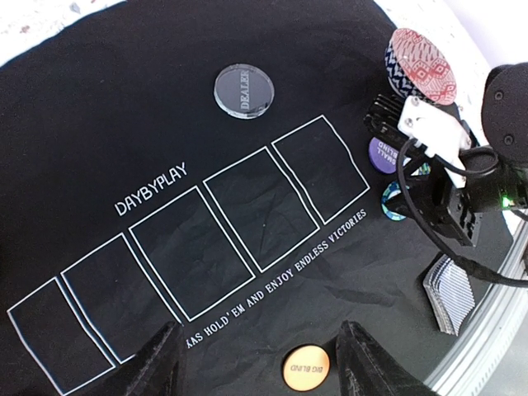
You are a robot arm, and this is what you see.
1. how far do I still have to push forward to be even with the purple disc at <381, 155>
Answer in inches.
8.9 inches
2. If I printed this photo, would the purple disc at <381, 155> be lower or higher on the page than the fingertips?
higher
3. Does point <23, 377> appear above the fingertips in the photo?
no
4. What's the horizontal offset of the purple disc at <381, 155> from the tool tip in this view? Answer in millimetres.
right by 135 millimetres
